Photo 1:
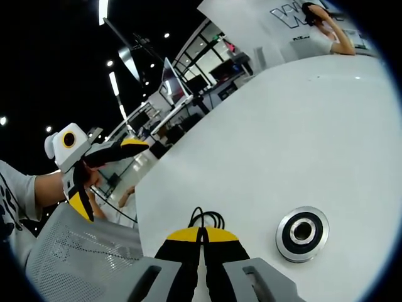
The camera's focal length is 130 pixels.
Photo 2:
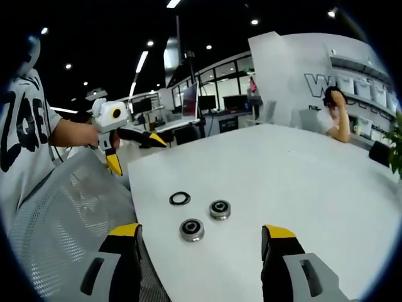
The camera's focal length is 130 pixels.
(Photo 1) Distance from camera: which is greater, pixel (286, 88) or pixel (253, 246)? Pixel (286, 88).
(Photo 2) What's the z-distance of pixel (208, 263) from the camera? 0.154 m.
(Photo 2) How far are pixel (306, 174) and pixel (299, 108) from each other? 2.096 m.
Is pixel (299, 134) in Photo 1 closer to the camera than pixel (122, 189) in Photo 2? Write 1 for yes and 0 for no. 1
